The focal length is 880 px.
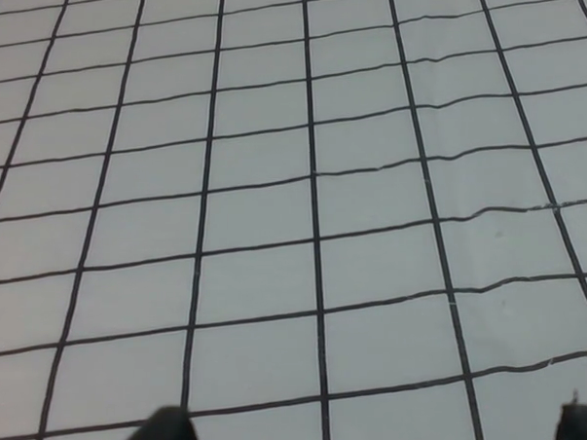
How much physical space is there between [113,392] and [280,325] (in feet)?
0.203

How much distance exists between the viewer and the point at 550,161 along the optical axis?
1.172 ft

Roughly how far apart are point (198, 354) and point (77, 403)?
0.043 metres

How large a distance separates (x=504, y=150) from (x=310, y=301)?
0.112 metres

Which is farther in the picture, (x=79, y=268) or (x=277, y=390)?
(x=79, y=268)

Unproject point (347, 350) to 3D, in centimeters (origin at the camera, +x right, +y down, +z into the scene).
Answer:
(1.8, 4.5, 30.2)

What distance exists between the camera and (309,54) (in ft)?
1.468

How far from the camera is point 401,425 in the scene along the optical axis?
0.275 meters

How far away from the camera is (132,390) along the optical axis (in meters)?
0.306

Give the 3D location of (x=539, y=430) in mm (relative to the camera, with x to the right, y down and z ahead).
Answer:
(76, 65, 265)

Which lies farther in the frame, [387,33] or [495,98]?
[387,33]

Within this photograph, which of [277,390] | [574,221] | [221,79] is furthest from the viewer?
[221,79]

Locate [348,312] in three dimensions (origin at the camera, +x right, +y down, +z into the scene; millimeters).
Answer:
(20, 34, 315)

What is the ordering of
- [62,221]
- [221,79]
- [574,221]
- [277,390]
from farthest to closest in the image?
[221,79], [62,221], [574,221], [277,390]

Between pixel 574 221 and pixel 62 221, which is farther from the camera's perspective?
pixel 62 221

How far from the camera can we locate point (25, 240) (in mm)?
374

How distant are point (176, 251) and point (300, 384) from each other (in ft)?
0.288

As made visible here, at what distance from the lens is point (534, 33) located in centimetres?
43.0

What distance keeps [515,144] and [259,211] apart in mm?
112

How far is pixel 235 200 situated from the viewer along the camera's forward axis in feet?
1.220

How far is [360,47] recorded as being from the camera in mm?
445

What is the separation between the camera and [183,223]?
36.7 centimetres

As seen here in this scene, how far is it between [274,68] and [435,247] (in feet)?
0.504
